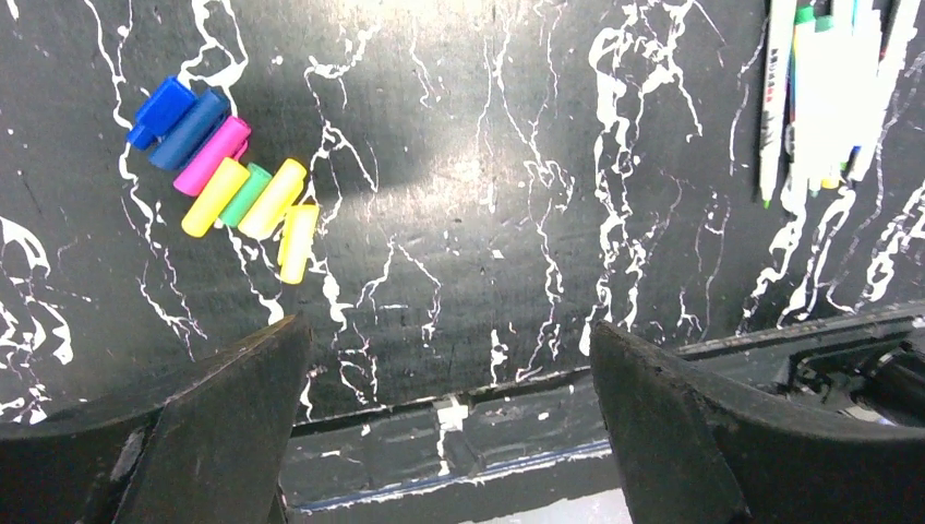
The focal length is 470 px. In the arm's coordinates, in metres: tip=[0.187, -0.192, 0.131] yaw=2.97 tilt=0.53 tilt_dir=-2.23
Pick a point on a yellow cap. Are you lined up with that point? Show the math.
Yellow cap: pixel (229, 177)
Going straight down, the gripper lands at: (394, 215)
Gap right in the image: about -0.075 m
Gap up in the image: about 0.030 m
Image right, in the arm's axes = (cos(yaw), sin(yaw)) = (cos(2.97), sin(2.97)) = (-0.985, 0.171)
Image up, in the arm's axes = (-sin(yaw), cos(yaw)) = (-0.171, -0.985)
Move = gap right * image right + gap up * image up = -0.075 * (-0.985, 0.171) + 0.030 * (-0.171, -0.985) = (0.069, -0.042) m
Goal = tip + move = (0.187, -0.192) + (0.069, -0.042) = (0.256, -0.234) m
Distance to move = sqrt(0.069^2 + (-0.042)^2) = 0.081 m
Lined up (within 0.02 m)? 0.081 >= 0.02, so no
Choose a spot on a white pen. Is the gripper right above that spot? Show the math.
White pen: pixel (776, 32)
Going straight down, the gripper lands at: (394, 215)
Gap right in the image: about 0.216 m
Gap up in the image: about 0.092 m
Image right, in the arm's axes = (cos(yaw), sin(yaw)) = (cos(2.97), sin(2.97)) = (-0.985, 0.171)
Image up, in the arm's axes = (-sin(yaw), cos(yaw)) = (-0.171, -0.985)
Move = gap right * image right + gap up * image up = 0.216 * (-0.985, 0.171) + 0.092 * (-0.171, -0.985) = (-0.228, -0.054) m
Goal = tip + move = (0.187, -0.192) + (-0.228, -0.054) = (-0.041, -0.246) m
Distance to move = sqrt((-0.228)^2 + (-0.054)^2) = 0.234 m
Lined up (within 0.02 m)? 0.234 >= 0.02, so no
